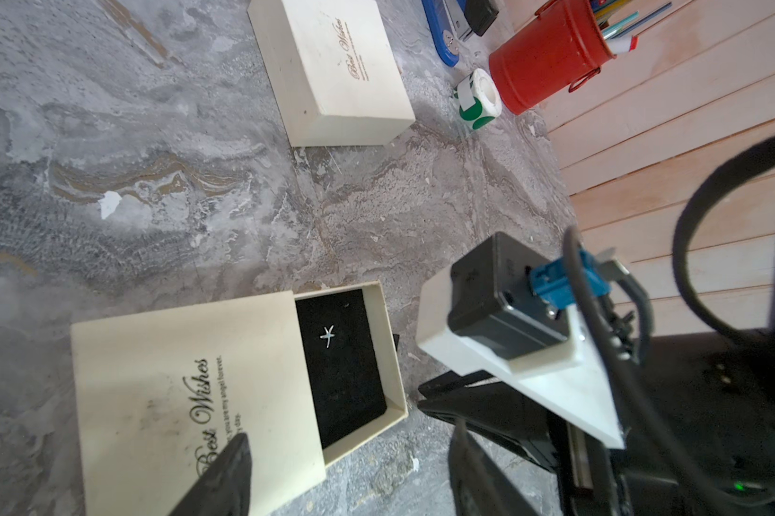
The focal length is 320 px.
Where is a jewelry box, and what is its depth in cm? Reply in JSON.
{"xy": [180, 404], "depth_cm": 11.0}
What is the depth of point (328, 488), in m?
0.17
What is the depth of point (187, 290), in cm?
15.2
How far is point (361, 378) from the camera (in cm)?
17.5
